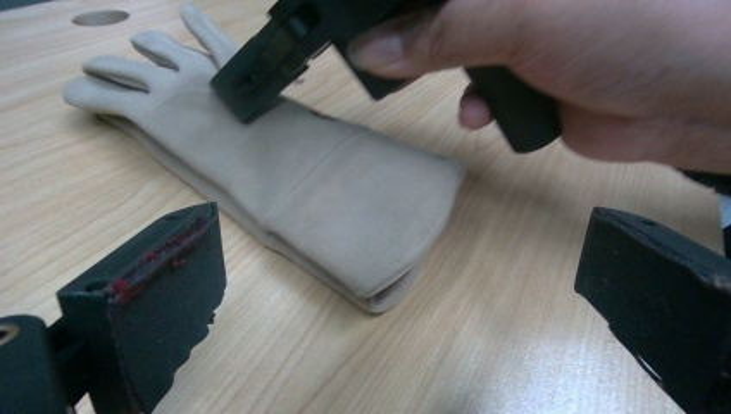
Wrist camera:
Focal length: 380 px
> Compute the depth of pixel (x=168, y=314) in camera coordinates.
2.7 in
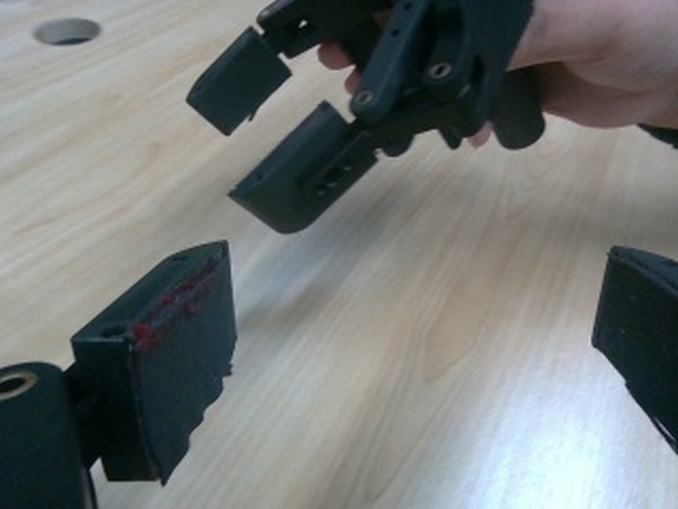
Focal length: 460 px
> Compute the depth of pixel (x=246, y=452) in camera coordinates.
7.5 in
